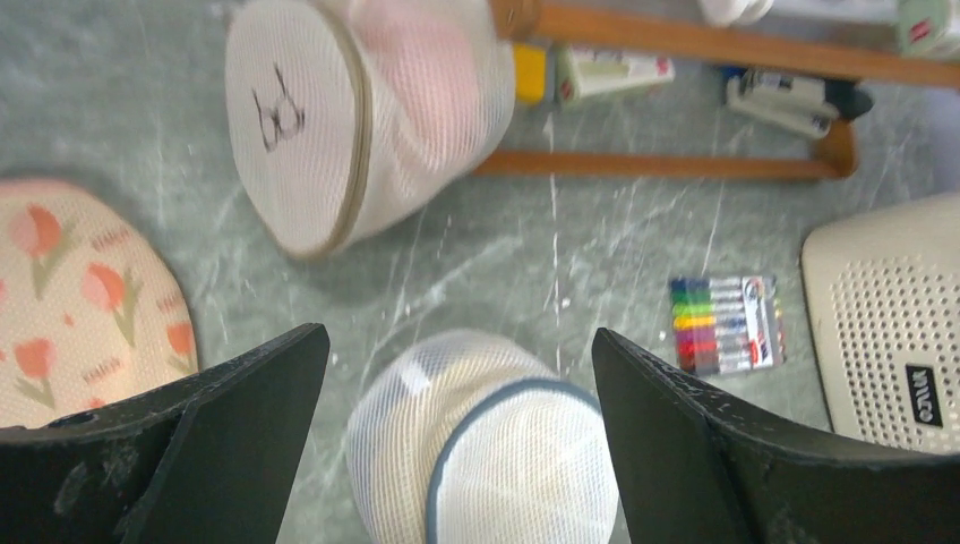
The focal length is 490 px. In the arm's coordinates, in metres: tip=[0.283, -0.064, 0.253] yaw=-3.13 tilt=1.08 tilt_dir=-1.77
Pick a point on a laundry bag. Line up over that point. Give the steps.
Laundry bag: at (478, 453)
Where the gripper would land: (357, 342)
Gap right in the image ≈ 0.065 m
Gap up in the image ≈ -0.069 m
Image right, in the arm's axes = (cos(yaw), sin(yaw)) = (cos(-3.13), sin(-3.13)) = (-1.000, -0.012)
Image up, in the arm's axes = (-sin(yaw), cos(yaw)) = (0.012, -1.000)
Move = gap right × image right + gap up × image up = 0.065 × (-1.000, -0.012) + (-0.069) × (0.012, -1.000) = (-0.066, 0.068) m
Target = tip + move = (0.283, -0.064) + (-0.066, 0.068) = (0.217, 0.004) m
Distance to move = √((-0.066)² + 0.068²) = 0.095 m
Lined up before moving (within 0.02 m)? 0.095 ≥ 0.02, so no
